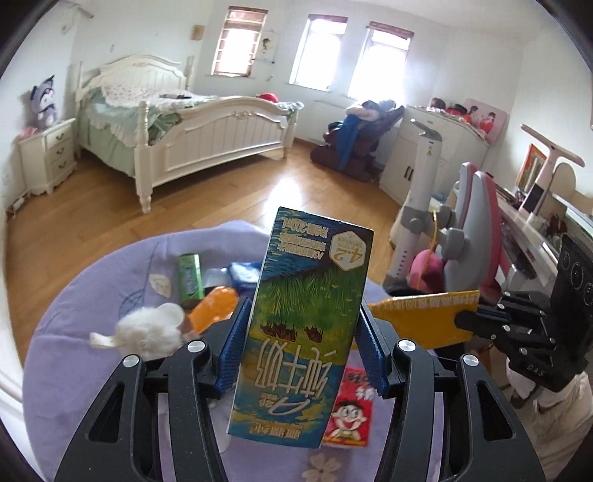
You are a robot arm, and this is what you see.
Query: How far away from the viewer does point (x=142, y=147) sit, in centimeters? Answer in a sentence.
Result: From where the picture was taken, point (x=142, y=147) is about 97.6 cm away.
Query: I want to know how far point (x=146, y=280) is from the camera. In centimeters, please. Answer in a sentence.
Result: Along the camera's viewing axis, point (x=146, y=280) is 25.6 cm out.
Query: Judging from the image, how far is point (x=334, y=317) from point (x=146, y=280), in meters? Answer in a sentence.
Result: The direct distance between point (x=334, y=317) and point (x=146, y=280) works out to 0.270 m.
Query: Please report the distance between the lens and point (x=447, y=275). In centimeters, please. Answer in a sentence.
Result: In camera coordinates, point (x=447, y=275) has a depth of 64.0 cm.
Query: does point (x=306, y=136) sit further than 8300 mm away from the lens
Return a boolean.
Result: False
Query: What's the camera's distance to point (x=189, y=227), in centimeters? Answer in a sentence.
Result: Looking through the camera, point (x=189, y=227) is about 123.2 cm away.
